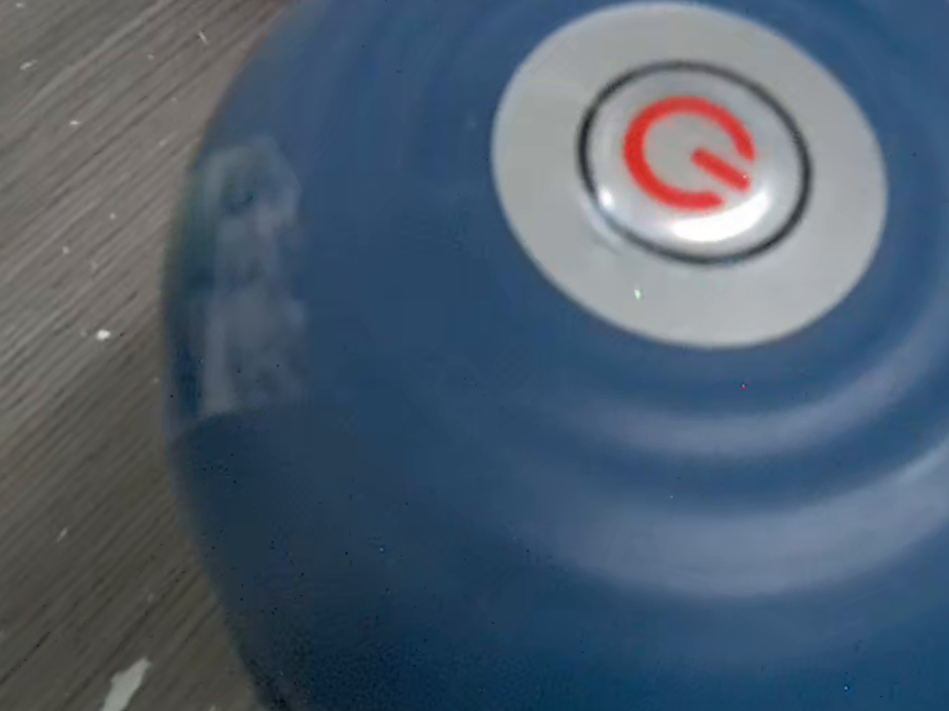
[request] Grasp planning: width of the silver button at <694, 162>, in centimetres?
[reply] 1.8 cm
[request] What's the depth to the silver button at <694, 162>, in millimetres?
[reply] 71 mm
